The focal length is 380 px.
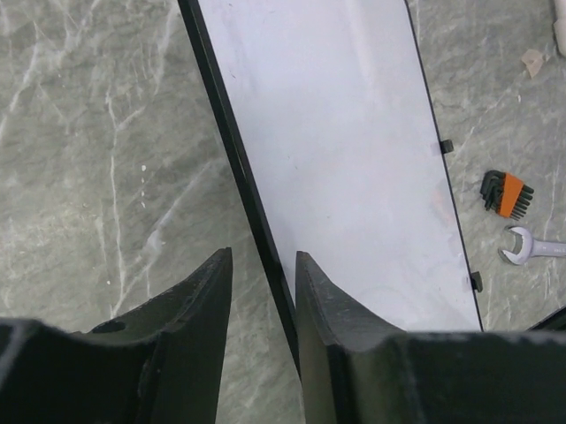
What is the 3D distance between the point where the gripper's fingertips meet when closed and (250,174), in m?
0.033

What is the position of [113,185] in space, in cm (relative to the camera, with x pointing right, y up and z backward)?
(-13.3, 2.1, -29.9)

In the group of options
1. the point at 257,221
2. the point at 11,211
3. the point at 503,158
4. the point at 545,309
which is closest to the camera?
the point at 257,221

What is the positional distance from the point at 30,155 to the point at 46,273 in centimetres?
8.8

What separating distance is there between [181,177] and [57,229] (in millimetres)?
101

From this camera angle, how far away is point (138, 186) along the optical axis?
1.003ft

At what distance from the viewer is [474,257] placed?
0.439 meters

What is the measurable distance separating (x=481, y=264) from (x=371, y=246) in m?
0.288

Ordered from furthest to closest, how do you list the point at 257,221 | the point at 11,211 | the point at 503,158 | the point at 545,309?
the point at 545,309 → the point at 503,158 → the point at 11,211 → the point at 257,221

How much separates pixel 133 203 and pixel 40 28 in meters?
0.144

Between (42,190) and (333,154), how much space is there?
8.74 inches

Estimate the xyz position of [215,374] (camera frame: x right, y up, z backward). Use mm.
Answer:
(-19, -47, -109)

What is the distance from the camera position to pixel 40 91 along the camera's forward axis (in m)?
0.279

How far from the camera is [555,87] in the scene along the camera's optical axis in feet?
1.593

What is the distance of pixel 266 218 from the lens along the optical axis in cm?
14.9

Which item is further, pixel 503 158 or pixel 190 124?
pixel 503 158

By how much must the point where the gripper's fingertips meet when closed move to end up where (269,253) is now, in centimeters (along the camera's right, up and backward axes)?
(0.2, 0.2, -0.1)

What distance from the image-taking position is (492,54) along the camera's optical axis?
0.444 m

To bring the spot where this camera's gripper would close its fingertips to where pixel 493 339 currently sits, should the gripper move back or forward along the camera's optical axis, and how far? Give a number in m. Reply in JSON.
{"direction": "back", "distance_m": 0.115}

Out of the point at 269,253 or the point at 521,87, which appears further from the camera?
the point at 521,87

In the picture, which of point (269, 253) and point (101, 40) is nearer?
point (269, 253)

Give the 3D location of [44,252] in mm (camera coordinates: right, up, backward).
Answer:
(-179, -30, -282)

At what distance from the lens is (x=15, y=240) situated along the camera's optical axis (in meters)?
0.275

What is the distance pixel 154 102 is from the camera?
1.012 feet

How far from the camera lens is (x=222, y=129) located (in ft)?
0.467

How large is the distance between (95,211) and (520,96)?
1.594 feet

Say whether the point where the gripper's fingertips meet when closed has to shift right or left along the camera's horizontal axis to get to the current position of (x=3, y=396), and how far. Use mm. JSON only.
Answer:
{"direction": "left", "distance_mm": 16}
